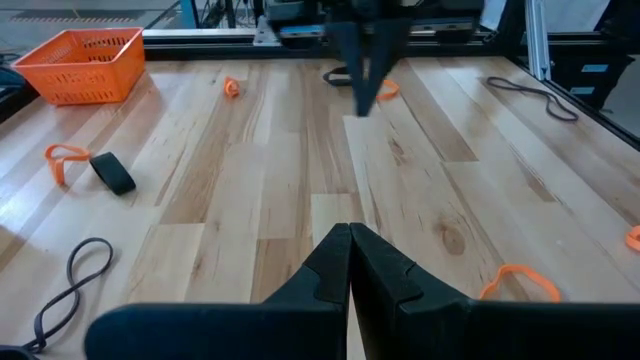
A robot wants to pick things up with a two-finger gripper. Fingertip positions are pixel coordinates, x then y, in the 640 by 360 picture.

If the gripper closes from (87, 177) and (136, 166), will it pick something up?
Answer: Yes

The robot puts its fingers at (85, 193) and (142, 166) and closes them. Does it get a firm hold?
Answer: Yes

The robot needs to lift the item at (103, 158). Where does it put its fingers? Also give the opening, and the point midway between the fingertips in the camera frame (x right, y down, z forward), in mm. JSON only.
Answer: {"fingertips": [[91, 189], [137, 168]], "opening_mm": 42, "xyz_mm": [-192, -3, 299]}

